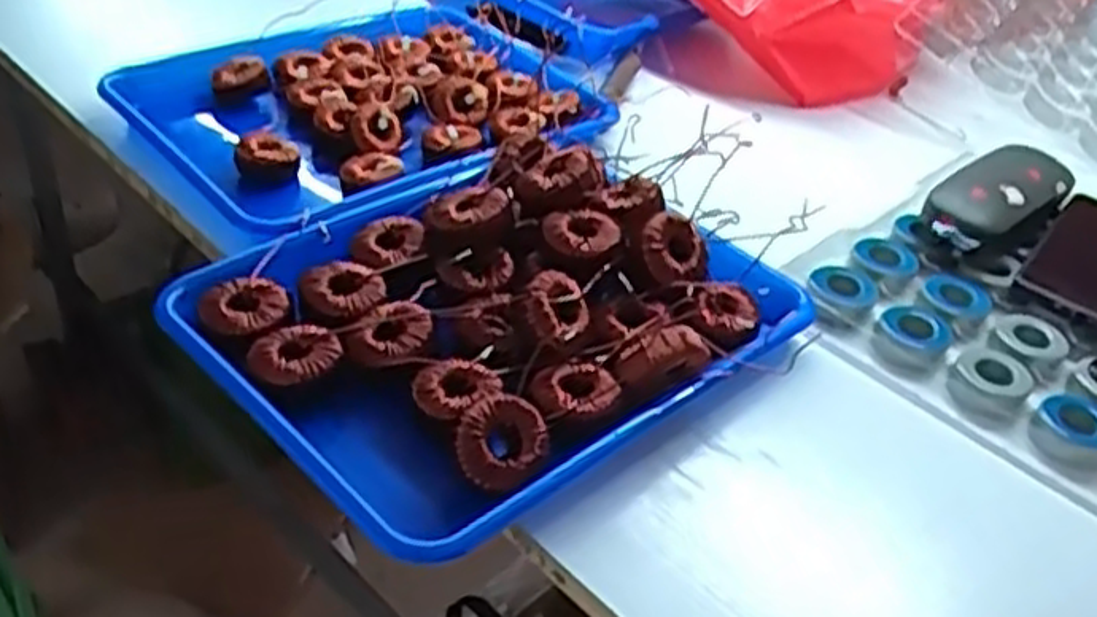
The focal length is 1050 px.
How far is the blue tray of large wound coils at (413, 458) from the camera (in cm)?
61.8
